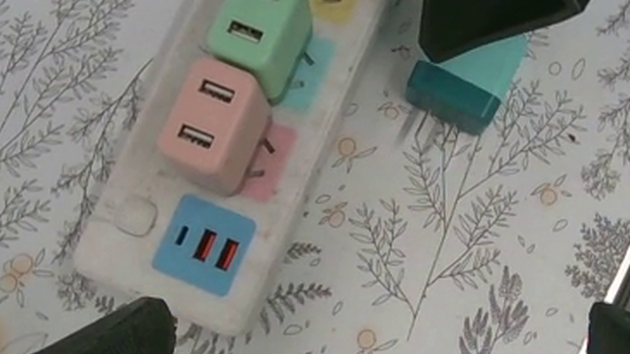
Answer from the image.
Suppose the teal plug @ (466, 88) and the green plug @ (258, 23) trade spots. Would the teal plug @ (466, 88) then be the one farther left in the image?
yes
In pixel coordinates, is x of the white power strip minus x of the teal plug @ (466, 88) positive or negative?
negative
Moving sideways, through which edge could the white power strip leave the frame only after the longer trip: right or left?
right
